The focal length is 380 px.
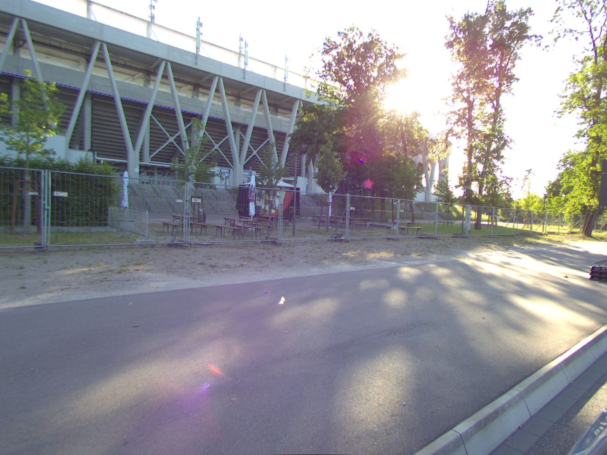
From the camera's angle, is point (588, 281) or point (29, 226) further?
point (29, 226)

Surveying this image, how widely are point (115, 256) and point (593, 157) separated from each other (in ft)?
127

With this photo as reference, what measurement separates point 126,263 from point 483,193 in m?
35.1

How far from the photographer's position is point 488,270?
969cm

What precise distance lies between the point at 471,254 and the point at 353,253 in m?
4.60

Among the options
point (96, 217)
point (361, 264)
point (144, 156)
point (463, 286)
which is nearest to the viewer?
point (463, 286)

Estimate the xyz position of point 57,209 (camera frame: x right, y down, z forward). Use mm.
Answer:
(-9449, -671, 14702)

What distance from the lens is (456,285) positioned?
288 inches

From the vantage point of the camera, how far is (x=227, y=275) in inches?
298

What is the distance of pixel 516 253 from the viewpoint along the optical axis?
557 inches

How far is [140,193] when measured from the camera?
150ft

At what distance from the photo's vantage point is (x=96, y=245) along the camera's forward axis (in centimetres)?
1093

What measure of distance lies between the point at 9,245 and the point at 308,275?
8.38 m

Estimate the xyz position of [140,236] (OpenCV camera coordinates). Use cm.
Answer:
(-604, 32, 1412)

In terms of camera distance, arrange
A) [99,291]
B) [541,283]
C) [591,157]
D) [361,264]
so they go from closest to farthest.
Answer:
[99,291], [541,283], [361,264], [591,157]

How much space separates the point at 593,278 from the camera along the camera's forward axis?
352 inches

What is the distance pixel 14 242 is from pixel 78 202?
4.11 metres

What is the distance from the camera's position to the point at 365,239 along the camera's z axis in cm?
1711

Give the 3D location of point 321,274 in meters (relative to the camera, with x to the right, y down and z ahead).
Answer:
(0.39, 0.96, 8.02)

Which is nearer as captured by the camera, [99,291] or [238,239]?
[99,291]

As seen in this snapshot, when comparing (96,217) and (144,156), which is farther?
(144,156)

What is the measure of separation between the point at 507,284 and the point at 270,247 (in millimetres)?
7063

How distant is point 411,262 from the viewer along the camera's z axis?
10733 millimetres
